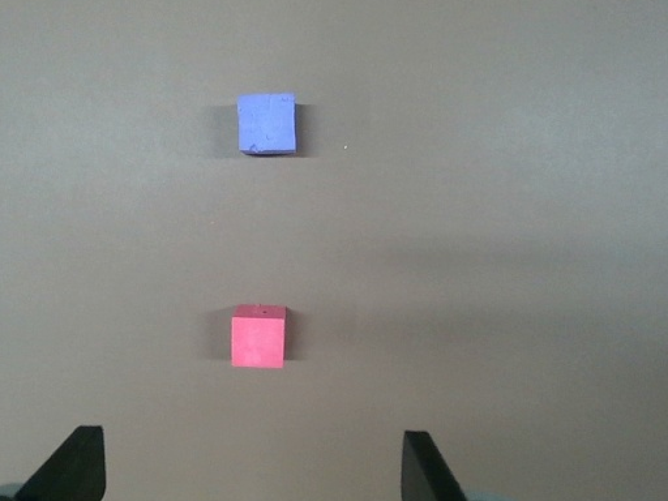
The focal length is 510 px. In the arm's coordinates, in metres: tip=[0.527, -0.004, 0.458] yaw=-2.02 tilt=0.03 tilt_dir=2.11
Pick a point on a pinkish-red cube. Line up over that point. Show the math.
Pinkish-red cube: pixel (257, 337)
Spot straight below the gripper: (284, 275)
Gap right in the image ~ -0.031 m
Gap up in the image ~ -0.064 m
Image right, in the arm's axes = (cos(yaw), sin(yaw)) = (cos(-2.02), sin(-2.02)) = (-0.434, -0.901)
Image up, in the arm's axes = (-sin(yaw), cos(yaw)) = (0.901, -0.434)
Move = gap right * image right + gap up * image up = -0.031 * (-0.434, -0.901) + (-0.064) * (0.901, -0.434) = (-0.044, 0.056) m
Goal = tip + move = (0.527, -0.004) + (-0.044, 0.056) = (0.483, 0.052) m
Length of the move = sqrt((-0.044)**2 + 0.056**2) = 0.071 m
Lined up to begin with (within 0.02 m)? 0.071 >= 0.02, so no
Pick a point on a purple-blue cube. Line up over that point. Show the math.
Purple-blue cube: pixel (266, 123)
Spot straight below the gripper: (284, 275)
Gap right in the image ~ -0.014 m
Gap up in the image ~ 0.173 m
Image right, in the arm's axes = (cos(yaw), sin(yaw)) = (cos(-2.02), sin(-2.02)) = (-0.434, -0.901)
Image up, in the arm's axes = (-sin(yaw), cos(yaw)) = (0.901, -0.434)
Move = gap right * image right + gap up * image up = -0.014 * (-0.434, -0.901) + 0.173 * (0.901, -0.434) = (0.162, -0.062) m
Goal = tip + move = (0.527, -0.004) + (0.162, -0.062) = (0.689, -0.066) m
Length of the move = sqrt(0.162**2 + (-0.062)**2) = 0.173 m
Lined up to begin with (within 0.02 m)? 0.173 >= 0.02, so no
